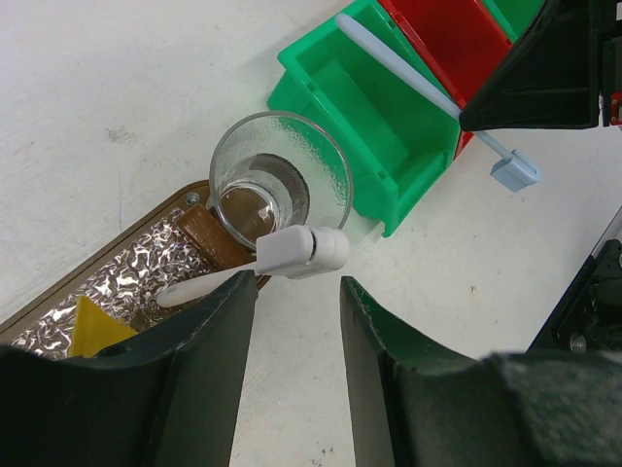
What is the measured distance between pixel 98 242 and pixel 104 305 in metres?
0.107

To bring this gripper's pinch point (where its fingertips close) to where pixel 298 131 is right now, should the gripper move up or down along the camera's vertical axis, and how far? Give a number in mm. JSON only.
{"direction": "up", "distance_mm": 80}

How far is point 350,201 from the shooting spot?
0.726 ft

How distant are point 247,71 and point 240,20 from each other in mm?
52

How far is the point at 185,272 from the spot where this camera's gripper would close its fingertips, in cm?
9.8

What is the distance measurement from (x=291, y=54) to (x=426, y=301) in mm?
273

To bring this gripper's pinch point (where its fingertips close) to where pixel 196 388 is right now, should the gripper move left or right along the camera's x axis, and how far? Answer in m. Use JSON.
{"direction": "left", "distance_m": 0.019}

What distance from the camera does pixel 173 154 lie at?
32.5 centimetres

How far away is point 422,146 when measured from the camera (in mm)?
406

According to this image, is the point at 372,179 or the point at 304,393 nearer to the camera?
the point at 372,179

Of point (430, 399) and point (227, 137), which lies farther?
point (227, 137)

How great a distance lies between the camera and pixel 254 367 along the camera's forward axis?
1.065 feet

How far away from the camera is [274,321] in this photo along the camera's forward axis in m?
0.338

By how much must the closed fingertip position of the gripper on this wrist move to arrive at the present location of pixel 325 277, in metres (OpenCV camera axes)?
(0.020, 0.021, 0.213)

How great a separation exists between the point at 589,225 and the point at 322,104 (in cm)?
46.1

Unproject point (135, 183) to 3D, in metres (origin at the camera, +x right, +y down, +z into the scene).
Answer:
(-0.141, -0.044, 0.309)

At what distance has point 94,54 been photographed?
0.311m

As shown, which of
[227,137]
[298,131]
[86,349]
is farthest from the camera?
[298,131]

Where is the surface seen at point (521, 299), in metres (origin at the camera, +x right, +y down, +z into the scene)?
(0.258, 0.074, 0.460)

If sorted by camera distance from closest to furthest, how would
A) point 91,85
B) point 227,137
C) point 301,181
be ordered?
point 227,137 < point 301,181 < point 91,85

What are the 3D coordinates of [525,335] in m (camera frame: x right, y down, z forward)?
(0.259, 0.117, 0.454)

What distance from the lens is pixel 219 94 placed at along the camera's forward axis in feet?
1.143

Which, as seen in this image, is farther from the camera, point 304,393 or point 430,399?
point 304,393

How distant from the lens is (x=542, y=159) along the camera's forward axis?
0.515 m

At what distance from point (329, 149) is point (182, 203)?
0.132 m

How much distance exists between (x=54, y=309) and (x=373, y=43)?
9.97 inches

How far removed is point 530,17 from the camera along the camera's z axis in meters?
0.456
